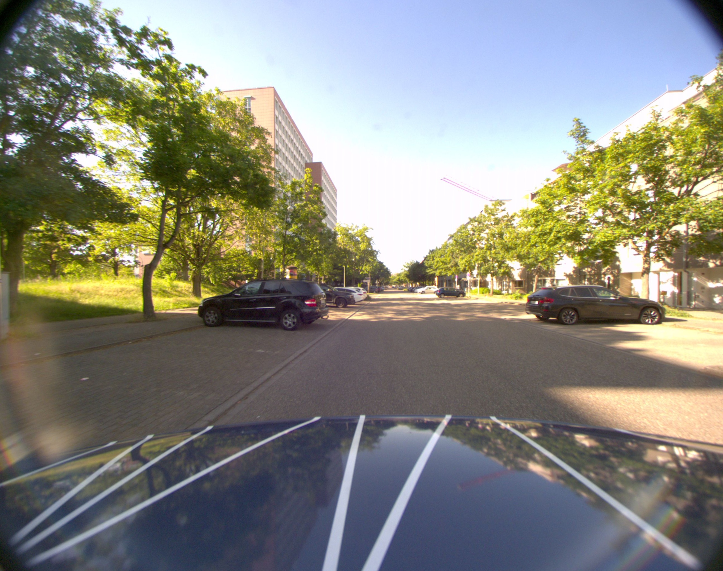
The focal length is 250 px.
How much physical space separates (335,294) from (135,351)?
12092 millimetres

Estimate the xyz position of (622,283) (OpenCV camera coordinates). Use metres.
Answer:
(20.37, -0.41, 19.94)

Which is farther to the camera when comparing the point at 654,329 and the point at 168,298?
the point at 168,298

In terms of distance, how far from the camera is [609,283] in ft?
70.6

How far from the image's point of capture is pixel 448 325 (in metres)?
10.6

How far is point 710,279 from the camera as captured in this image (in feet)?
49.1

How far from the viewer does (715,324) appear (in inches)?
369

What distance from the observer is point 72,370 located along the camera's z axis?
4.72 meters

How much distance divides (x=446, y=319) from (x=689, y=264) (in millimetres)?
15974

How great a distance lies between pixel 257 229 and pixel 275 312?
21.5ft

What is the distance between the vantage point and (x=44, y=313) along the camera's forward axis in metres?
10.2

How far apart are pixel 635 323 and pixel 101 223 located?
65.2 feet

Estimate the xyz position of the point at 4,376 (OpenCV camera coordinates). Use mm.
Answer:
(-6102, 1502, 4324)

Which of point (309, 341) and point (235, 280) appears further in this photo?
point (235, 280)

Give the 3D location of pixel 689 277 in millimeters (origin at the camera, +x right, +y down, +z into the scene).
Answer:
(19842, -662, 15446)

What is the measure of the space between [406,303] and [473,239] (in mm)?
13214

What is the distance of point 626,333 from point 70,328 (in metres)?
18.8

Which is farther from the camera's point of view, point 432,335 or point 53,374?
point 432,335

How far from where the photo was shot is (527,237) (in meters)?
20.9

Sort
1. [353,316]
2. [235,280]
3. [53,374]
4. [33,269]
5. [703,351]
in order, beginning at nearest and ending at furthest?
[53,374] < [703,351] < [353,316] < [235,280] < [33,269]

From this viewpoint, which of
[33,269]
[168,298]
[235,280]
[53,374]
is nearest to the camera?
[53,374]

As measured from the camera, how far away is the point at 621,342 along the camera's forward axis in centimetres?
739

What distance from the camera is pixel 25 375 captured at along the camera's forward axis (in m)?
4.44
